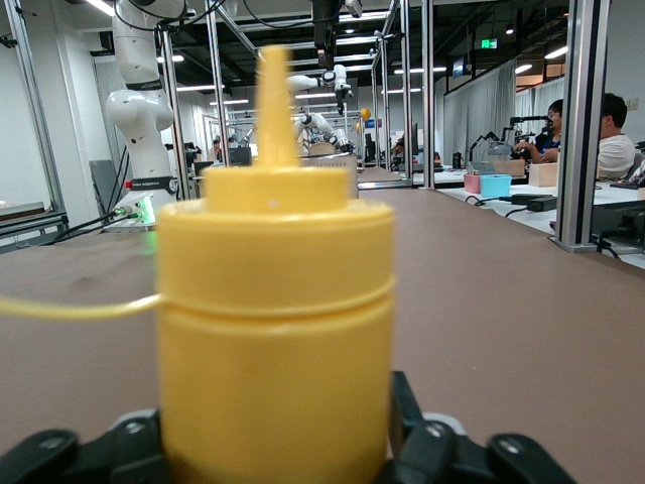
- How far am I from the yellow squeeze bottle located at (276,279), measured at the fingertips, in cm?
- 9.4 cm
